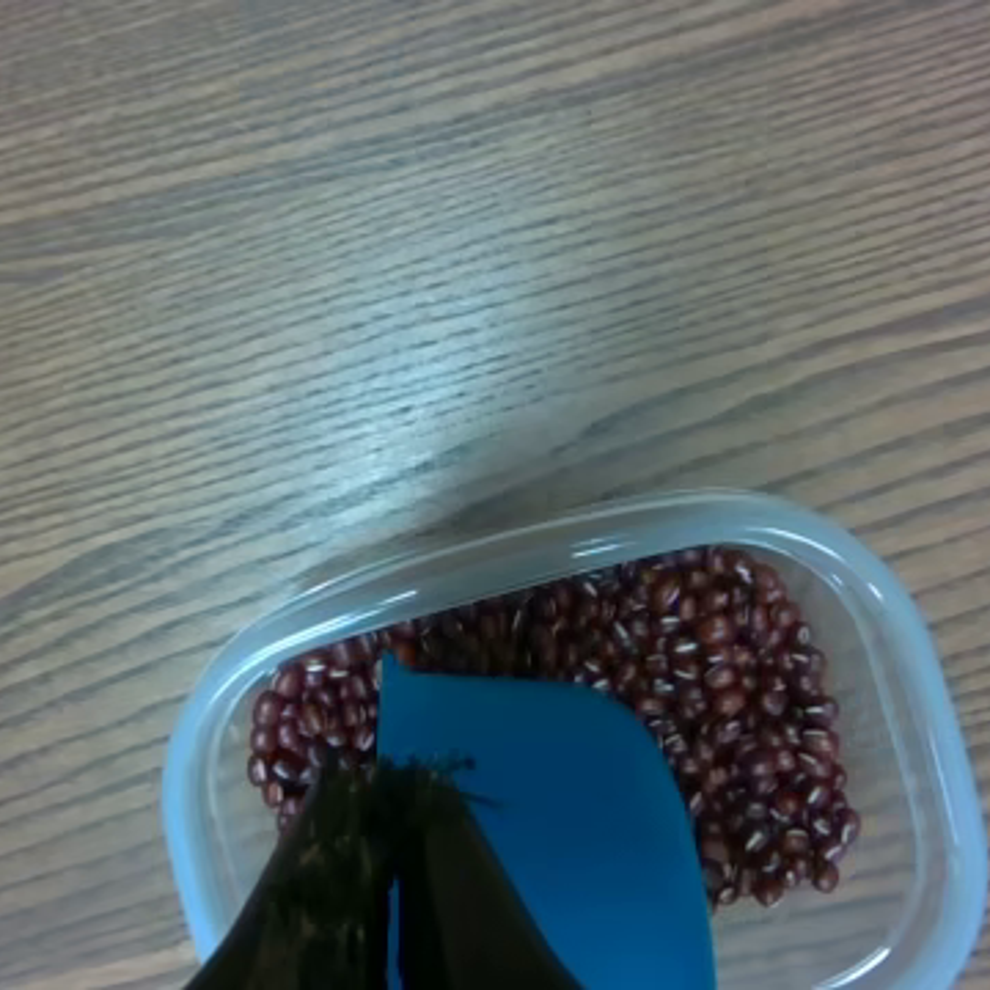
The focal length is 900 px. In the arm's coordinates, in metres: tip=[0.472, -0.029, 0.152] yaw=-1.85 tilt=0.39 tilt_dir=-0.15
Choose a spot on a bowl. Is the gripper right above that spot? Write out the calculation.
Bowl: pixel (919, 897)
Where the gripper would land: (435, 617)
Offset right in the picture ≈ 0.099 m
Offset up in the picture ≈ -0.049 m
Picture right, in the arm's axes = (cos(yaw), sin(yaw)) = (cos(-1.85), sin(-1.85)) = (-0.276, -0.961)
Picture up, in the arm's axes = (-sin(yaw), cos(yaw)) = (0.961, -0.276)
Move = offset right × picture right + offset up × picture up = 0.099 × (-0.276, -0.961) + (-0.049) × (0.961, -0.276) = (-0.074, -0.082) m
New position = tip + move = (0.472, -0.029) + (-0.074, -0.082) = (0.398, -0.111) m
Length of the move = √((-0.074)² + (-0.082)²) = 0.110 m
Lined up (within 0.02 m)? 0.110 ≥ 0.02, so no
